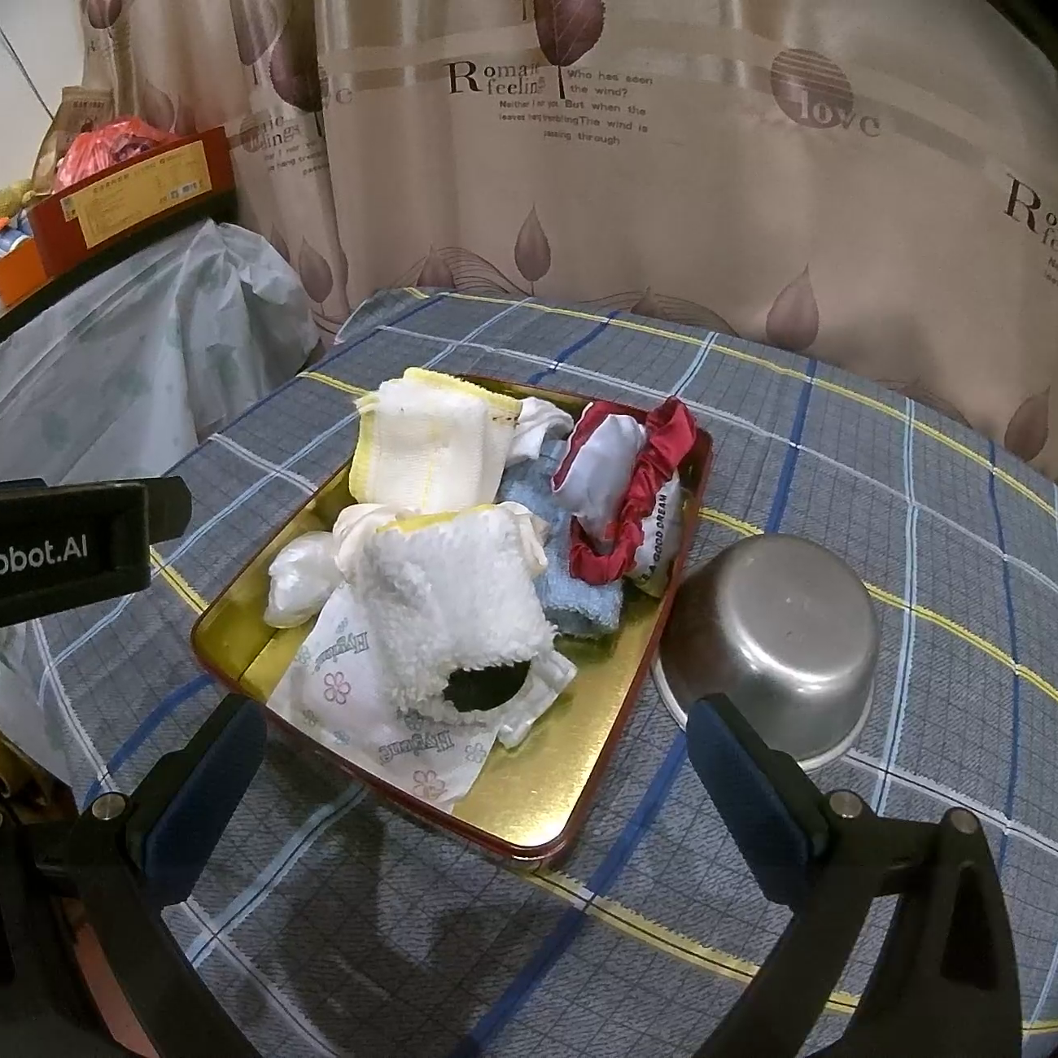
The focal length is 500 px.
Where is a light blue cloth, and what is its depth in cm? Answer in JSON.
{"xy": [581, 608], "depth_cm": 21.0}
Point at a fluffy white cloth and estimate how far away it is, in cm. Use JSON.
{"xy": [436, 435], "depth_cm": 22.8}
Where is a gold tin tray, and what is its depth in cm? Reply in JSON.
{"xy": [526, 802], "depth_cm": 18.3}
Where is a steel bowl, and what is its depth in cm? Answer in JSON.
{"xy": [775, 626], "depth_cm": 17.9}
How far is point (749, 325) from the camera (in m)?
0.401
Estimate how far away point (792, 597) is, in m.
0.186
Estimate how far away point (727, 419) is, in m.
0.338
